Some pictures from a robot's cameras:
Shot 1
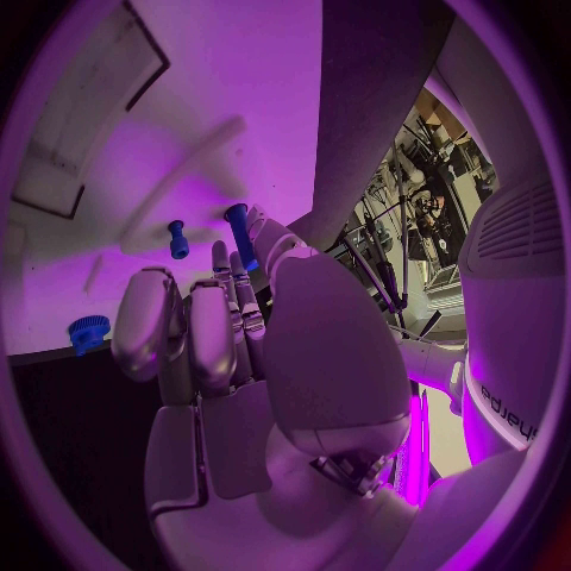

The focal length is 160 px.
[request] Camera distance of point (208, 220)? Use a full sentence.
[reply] In camera coordinates, point (208, 220) has a depth of 12.0 cm.
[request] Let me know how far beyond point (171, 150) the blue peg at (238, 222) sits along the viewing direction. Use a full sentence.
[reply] Depth-wise, the blue peg at (238, 222) exceeds point (171, 150) by 6.1 cm.
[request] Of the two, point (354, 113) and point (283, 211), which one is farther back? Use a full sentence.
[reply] Between point (354, 113) and point (283, 211), the one lying at greater depth is point (283, 211).
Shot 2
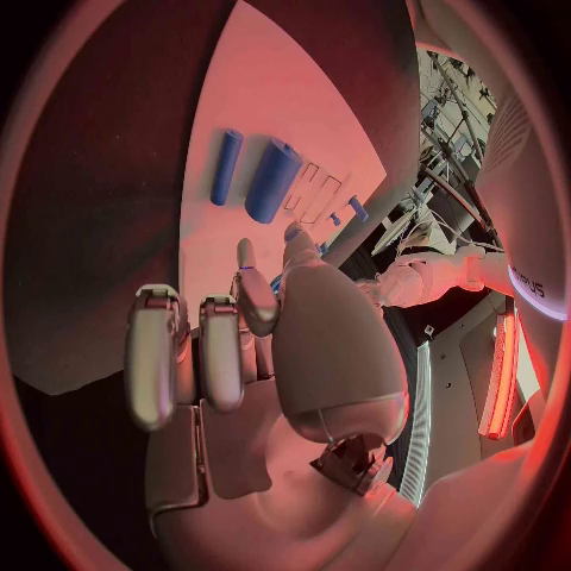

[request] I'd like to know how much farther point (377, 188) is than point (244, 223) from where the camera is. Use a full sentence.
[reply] The additional distance from the camera to point (377, 188), beyond point (244, 223), is 14.5 cm.
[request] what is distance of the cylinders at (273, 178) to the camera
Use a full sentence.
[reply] The distance from the camera to the cylinders at (273, 178) is 12.3 cm.
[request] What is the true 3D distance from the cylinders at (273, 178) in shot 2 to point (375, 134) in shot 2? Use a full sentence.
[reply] The real-world distance between the cylinders at (273, 178) in shot 2 and point (375, 134) in shot 2 is approximately 19.1 cm.
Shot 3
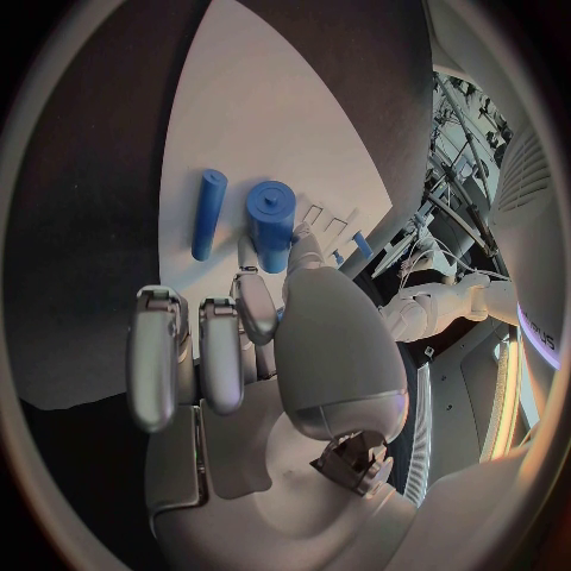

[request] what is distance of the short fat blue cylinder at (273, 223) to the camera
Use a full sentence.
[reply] The short fat blue cylinder at (273, 223) is at a depth of 9.3 cm.
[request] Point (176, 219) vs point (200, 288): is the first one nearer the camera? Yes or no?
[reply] yes
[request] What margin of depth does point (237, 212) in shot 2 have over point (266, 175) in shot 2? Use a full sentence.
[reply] Relative to the camera, point (237, 212) in shot 2 is deeper than point (266, 175) in shot 2 by 3.9 cm.
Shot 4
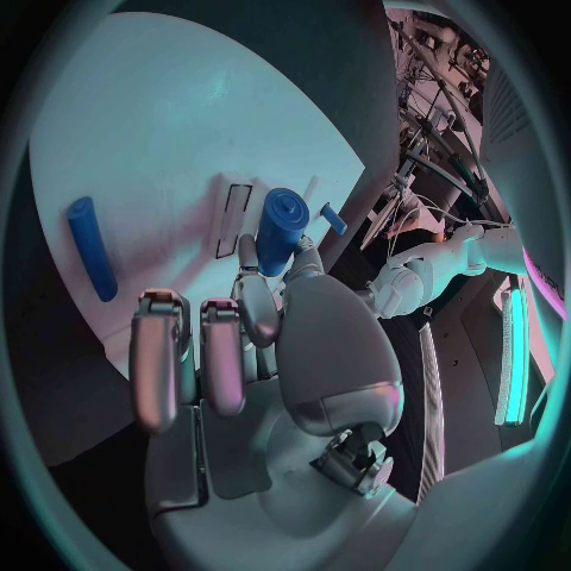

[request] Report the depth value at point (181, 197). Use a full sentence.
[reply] The camera is separated from point (181, 197) by 8.3 cm.
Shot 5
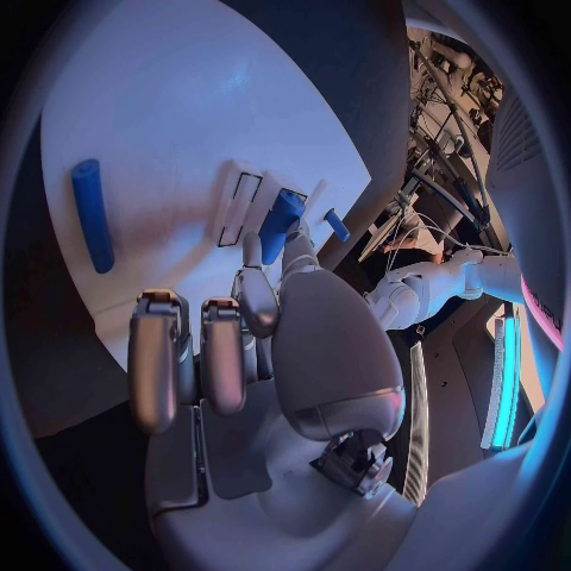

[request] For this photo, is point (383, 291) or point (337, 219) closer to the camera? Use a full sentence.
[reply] Depth-wise, of point (383, 291) and point (337, 219), the nearer is point (337, 219).
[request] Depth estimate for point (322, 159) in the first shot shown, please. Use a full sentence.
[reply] The photo places point (322, 159) in the first shot shown at a depth of 13.7 cm.
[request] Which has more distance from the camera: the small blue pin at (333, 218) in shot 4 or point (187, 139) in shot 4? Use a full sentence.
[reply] When point (187, 139) in shot 4 and the small blue pin at (333, 218) in shot 4 are compared by camera distance, the farther is the small blue pin at (333, 218) in shot 4.
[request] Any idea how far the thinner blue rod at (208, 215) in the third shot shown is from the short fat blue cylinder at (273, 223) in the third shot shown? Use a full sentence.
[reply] The distance from the thinner blue rod at (208, 215) in the third shot shown to the short fat blue cylinder at (273, 223) in the third shot shown is 3.8 cm.
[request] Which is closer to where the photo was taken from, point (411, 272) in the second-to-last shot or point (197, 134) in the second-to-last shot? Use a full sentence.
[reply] Of point (197, 134) in the second-to-last shot and point (411, 272) in the second-to-last shot, the one nearer the lens is point (197, 134) in the second-to-last shot.
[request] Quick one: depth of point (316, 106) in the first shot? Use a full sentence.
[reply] From where the picture was taken, point (316, 106) in the first shot is about 8.1 cm away.
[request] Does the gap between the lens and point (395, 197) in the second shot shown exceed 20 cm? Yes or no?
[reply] yes
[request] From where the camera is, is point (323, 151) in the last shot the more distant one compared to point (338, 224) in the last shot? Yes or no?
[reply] no
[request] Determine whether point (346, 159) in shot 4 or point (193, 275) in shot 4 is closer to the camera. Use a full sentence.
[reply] Between point (346, 159) in shot 4 and point (193, 275) in shot 4, the one more in the foreground is point (193, 275) in shot 4.
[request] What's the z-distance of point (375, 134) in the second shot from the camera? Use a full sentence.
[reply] By my estimate, point (375, 134) in the second shot is 17.4 cm from the camera.
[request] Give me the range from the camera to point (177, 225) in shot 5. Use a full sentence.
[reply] The photo places point (177, 225) in shot 5 at a depth of 9.6 cm.
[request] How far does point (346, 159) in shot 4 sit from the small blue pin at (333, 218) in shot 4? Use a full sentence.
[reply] distance from the small blue pin at (333, 218) in shot 4 to point (346, 159) in shot 4 is roughly 7.4 cm
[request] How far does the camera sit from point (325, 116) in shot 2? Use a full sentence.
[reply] Relative to the camera, point (325, 116) in shot 2 sits at a depth of 12.2 cm.
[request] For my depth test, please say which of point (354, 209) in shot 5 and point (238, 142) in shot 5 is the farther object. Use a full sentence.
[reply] Between point (354, 209) in shot 5 and point (238, 142) in shot 5, the object deeper in the scene is point (354, 209) in shot 5.
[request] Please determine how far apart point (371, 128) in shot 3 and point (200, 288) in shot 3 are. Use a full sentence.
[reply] Taking depth into account, point (371, 128) in shot 3 and point (200, 288) in shot 3 are 21.4 cm apart.
